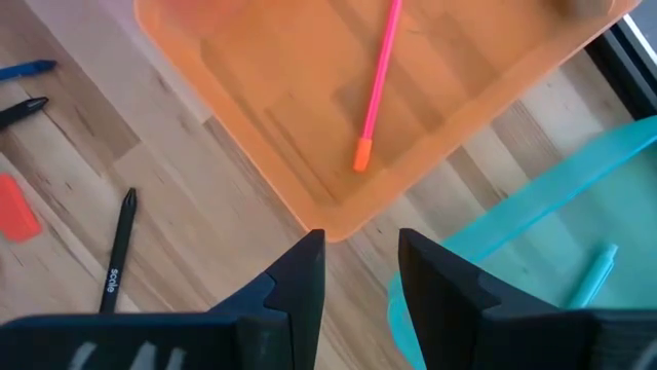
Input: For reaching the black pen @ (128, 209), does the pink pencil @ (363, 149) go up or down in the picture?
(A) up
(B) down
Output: (B) down
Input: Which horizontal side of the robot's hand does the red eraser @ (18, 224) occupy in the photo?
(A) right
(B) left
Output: (B) left
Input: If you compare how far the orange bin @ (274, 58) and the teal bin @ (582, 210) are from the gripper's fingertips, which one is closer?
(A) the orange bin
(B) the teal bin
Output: (A) the orange bin
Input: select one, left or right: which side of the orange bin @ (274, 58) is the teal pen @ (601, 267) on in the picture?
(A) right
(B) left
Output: (A) right
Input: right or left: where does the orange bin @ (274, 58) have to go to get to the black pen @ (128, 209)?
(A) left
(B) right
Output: (A) left
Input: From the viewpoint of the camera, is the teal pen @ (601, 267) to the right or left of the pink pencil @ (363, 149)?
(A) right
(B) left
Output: (A) right
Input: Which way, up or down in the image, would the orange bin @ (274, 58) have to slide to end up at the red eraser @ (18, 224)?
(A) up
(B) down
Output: (B) down
